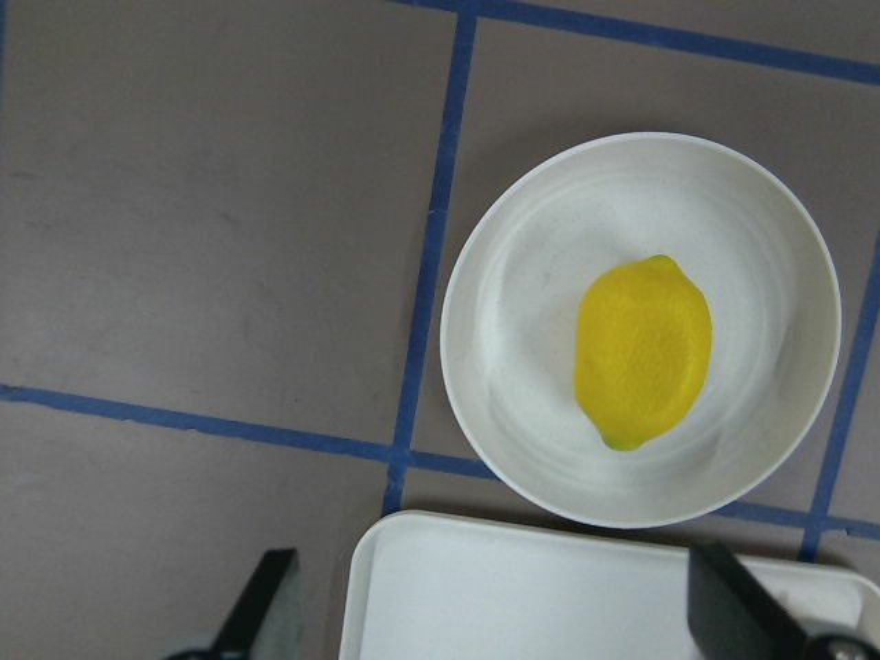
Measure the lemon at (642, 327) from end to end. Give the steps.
Physical size: about 8.5 cm
Edge pixels: (642, 260), (642, 444)
Apparent size = 444 - 260 = 184 px
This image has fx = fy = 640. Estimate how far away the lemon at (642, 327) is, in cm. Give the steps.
Depth = focal length * physical size / apparent size = 640 * 8.5 / 184 = 29.6 cm
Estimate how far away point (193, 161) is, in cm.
33.2
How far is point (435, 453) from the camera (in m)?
0.36
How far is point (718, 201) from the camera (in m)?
0.32
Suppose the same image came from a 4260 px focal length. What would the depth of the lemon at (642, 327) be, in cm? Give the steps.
Depth = focal length * physical size / apparent size = 4260 * 8.5 / 184 = 196.8 cm
